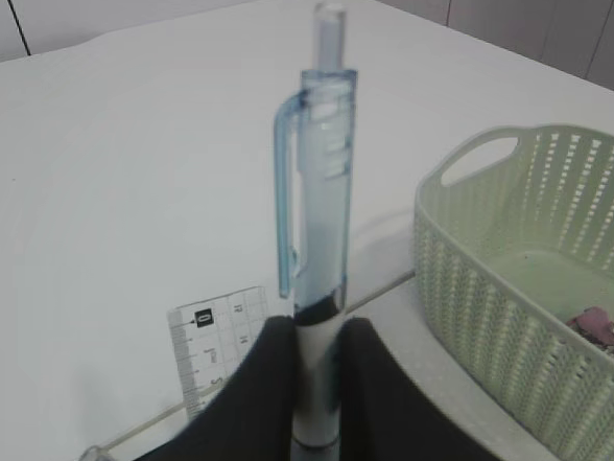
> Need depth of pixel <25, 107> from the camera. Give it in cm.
Maybe 54.4 cm.
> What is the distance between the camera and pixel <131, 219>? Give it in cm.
Looks like 40.0 cm.
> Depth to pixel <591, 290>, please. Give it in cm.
Estimated at 33.5 cm.
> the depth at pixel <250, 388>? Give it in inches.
The camera is 3.4 in from pixel <250, 388>.
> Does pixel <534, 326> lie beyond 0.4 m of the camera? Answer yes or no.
No
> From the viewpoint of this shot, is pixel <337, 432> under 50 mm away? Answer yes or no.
No
